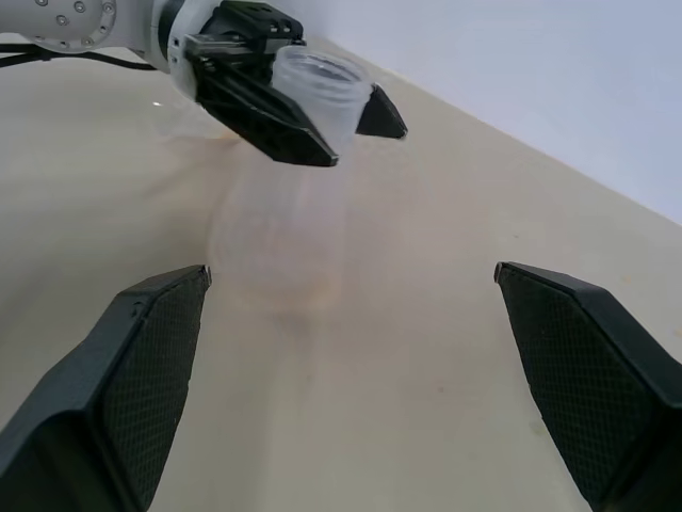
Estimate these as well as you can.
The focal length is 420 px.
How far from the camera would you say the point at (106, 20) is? The point at (106, 20) appears at a camera distance of 22.3 centimeters.
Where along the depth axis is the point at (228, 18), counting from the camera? The point at (228, 18) has a depth from the camera of 21.8 centimeters.
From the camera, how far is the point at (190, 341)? The point at (190, 341) has a depth from the camera of 8.7 centimeters.
